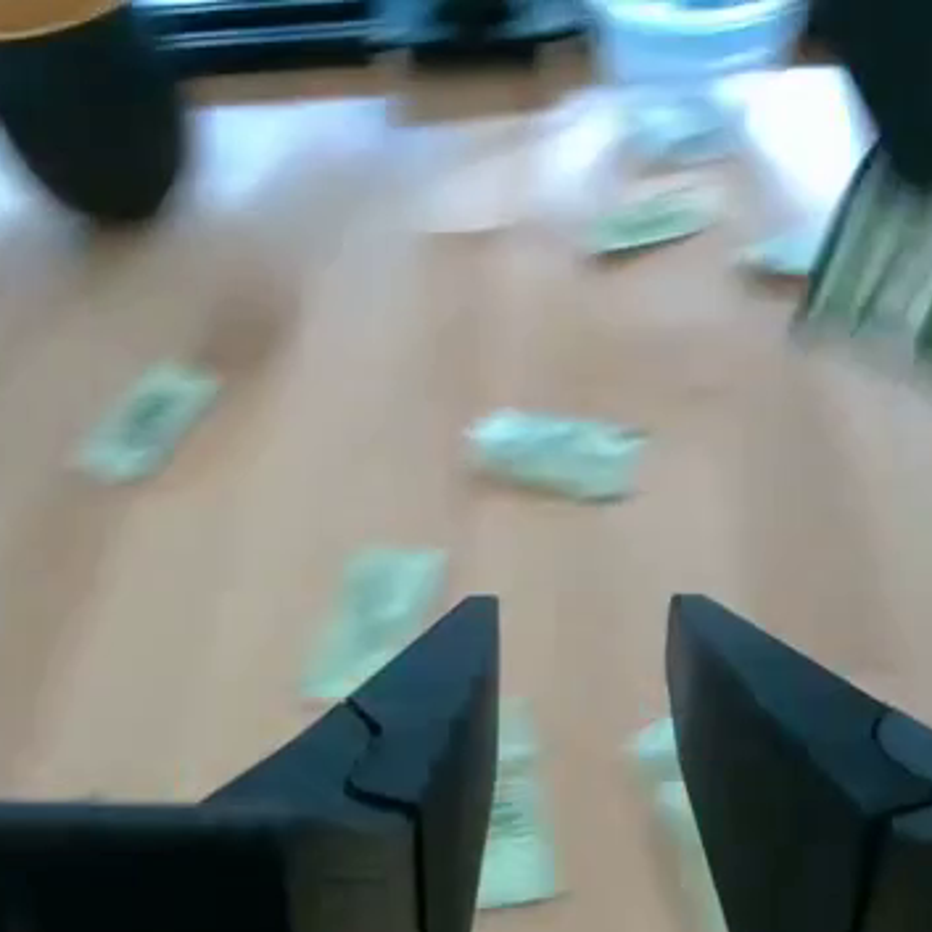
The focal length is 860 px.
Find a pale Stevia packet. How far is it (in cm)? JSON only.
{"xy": [571, 458], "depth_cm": 33.6}
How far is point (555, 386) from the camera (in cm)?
36.4
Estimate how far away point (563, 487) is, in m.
0.329
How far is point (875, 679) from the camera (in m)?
0.271
